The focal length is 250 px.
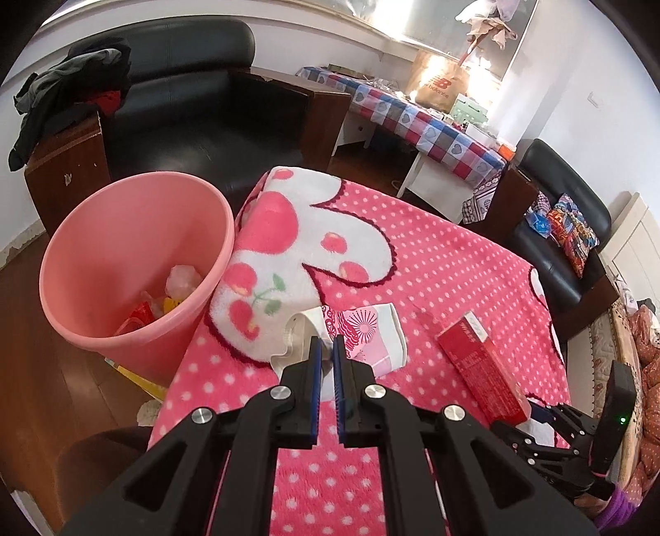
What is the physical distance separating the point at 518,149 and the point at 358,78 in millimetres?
1130

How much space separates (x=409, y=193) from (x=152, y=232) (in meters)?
1.40

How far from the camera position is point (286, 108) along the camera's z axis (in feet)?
2.11

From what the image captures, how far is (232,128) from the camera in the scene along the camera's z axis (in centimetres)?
70.9

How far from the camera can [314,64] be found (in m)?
1.21

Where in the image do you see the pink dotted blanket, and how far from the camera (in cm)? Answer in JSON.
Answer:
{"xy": [454, 264], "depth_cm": 33.3}

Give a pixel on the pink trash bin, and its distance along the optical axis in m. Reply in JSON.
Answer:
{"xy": [123, 248], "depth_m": 0.261}

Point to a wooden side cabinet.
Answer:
[61,165]

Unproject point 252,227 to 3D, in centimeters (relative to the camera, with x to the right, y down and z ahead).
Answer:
(-7.9, -5.5, 25.6)

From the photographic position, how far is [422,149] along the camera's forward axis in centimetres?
108.8

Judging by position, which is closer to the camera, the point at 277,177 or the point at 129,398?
the point at 277,177

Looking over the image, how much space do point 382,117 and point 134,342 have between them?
1399 mm

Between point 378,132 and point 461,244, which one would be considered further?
point 378,132

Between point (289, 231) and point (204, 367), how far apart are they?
170 mm

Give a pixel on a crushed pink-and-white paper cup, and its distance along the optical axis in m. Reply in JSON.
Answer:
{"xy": [363, 336], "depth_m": 0.164}

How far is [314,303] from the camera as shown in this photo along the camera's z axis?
0.23m

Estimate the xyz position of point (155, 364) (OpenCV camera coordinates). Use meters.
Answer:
(-0.163, 0.079, 0.190)

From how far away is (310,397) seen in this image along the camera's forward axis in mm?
80

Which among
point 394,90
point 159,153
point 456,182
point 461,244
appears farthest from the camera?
point 394,90

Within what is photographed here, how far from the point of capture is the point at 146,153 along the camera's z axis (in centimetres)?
54.4

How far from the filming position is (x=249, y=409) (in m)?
0.07

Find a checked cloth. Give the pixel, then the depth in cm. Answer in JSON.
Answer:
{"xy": [413, 116], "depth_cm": 101.9}
